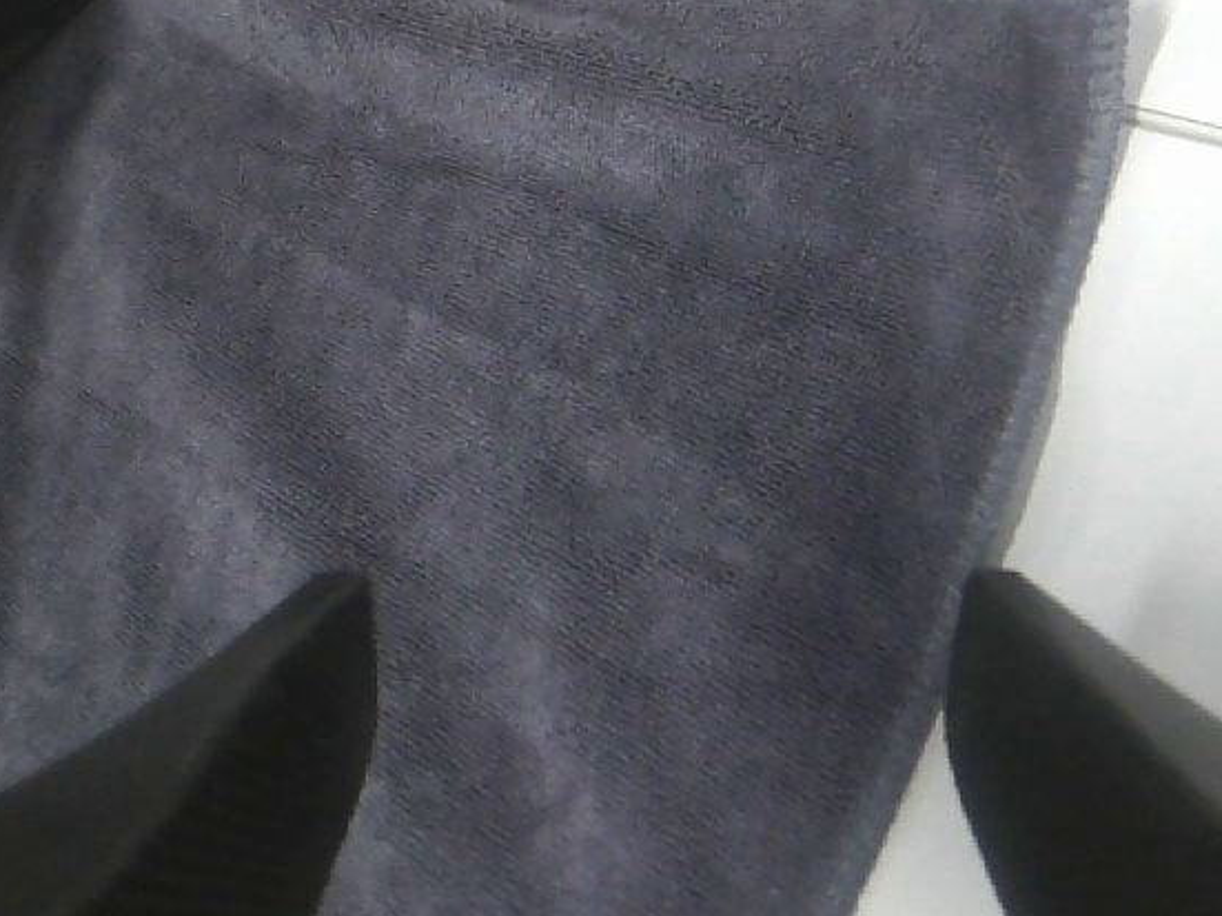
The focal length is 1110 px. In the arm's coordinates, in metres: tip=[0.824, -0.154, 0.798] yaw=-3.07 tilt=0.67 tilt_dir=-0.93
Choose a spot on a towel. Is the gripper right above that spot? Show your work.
Towel: pixel (599, 296)
Spot straight below the gripper: (800, 627)
Gap right in the picture ≈ -0.036 m
Gap up in the picture ≈ 0.058 m
Picture right, in the arm's axes = (cos(yaw), sin(yaw)) = (cos(-3.07), sin(-3.07)) = (-0.997, -0.072)
Picture up, in the arm's axes = (-sin(yaw), cos(yaw)) = (0.072, -0.997)
Move = gap right × picture right + gap up × picture up = -0.036 × (-0.997, -0.072) + 0.058 × (0.072, -0.997) = (0.040, -0.055) m
New position = tip + move = (0.824, -0.154) + (0.040, -0.055) = (0.864, -0.209) m
Length of the move = √(0.040² + (-0.055)²) = 0.068 m
Lined up (within 0.02 m)? 0.068 ≥ 0.02, so no
